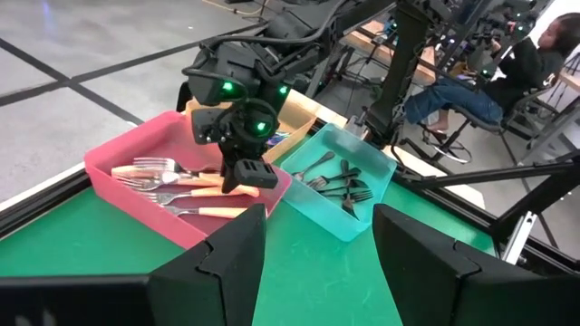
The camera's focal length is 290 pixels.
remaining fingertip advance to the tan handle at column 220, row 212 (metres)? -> 0.321
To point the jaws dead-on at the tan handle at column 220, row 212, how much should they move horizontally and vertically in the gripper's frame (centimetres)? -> left 12.8 and down 17.6
